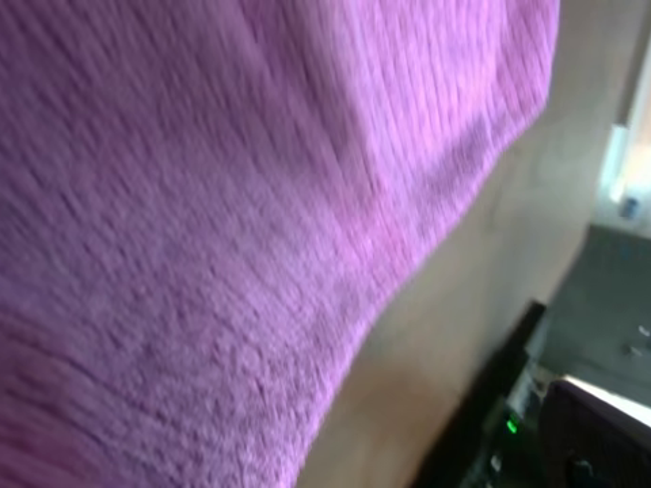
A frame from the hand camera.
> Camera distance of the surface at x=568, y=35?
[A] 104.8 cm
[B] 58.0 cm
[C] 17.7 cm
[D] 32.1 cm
[D]
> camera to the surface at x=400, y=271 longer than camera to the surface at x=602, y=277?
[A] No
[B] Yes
[A]
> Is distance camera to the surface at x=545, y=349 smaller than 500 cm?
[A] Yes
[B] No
[A]
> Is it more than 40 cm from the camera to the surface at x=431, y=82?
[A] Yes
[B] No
[B]
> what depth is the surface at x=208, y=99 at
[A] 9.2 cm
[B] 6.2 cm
[A]
